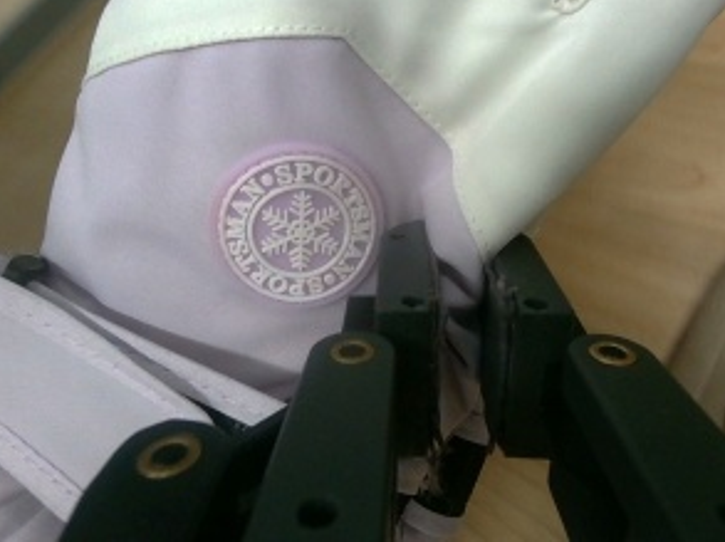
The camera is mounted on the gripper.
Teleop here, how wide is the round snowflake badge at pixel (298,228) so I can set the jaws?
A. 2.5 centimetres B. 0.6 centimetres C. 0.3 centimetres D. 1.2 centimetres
A.
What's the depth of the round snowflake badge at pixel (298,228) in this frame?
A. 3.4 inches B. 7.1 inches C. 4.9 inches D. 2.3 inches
A.
